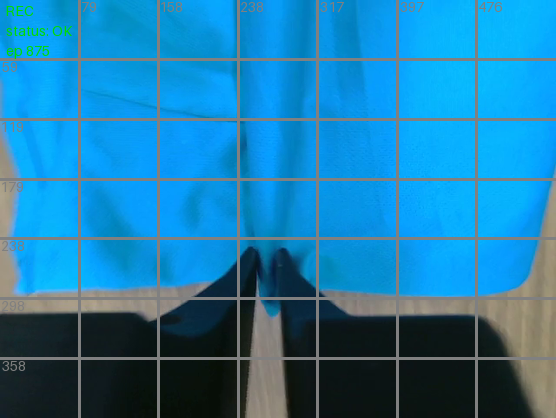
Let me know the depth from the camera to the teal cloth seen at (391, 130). ~15.9 cm
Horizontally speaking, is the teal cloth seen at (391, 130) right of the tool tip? yes
